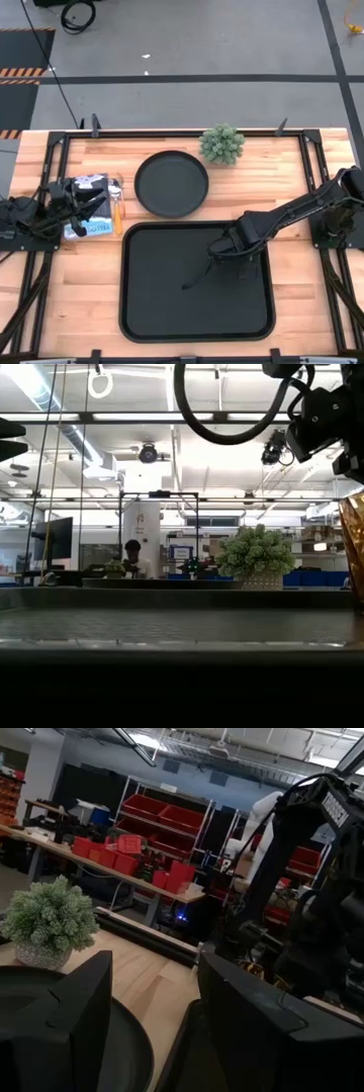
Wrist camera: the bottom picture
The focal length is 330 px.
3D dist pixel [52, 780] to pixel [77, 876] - 2.7 m
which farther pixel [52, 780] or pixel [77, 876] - pixel [52, 780]
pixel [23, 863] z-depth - 4.7 m
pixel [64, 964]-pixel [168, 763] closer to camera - pixel [64, 964]
